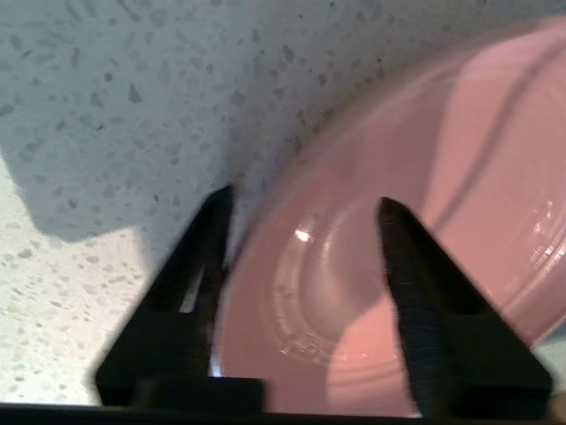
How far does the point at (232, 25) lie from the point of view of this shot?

Estimated at 10 cm.

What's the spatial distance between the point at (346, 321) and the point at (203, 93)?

Roughly 13 cm in a straight line.

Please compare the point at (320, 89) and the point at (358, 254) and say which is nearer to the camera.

The point at (320, 89) is closer.

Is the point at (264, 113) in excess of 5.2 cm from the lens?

yes

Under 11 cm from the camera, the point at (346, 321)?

no

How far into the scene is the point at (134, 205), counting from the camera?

The depth is 12 cm.

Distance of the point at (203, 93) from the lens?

The camera is 11 cm from the point at (203, 93).

